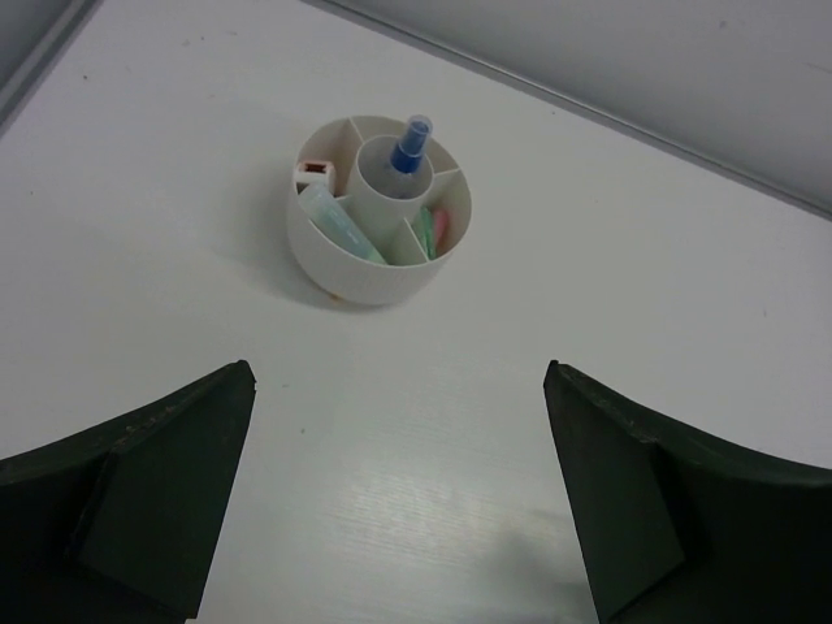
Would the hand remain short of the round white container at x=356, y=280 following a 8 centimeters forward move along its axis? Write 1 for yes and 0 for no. 1
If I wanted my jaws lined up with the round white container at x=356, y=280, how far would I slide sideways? Left by 4.2 centimeters
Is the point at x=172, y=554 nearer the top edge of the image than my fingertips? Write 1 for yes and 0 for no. 0
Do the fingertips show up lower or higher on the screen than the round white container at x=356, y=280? Lower
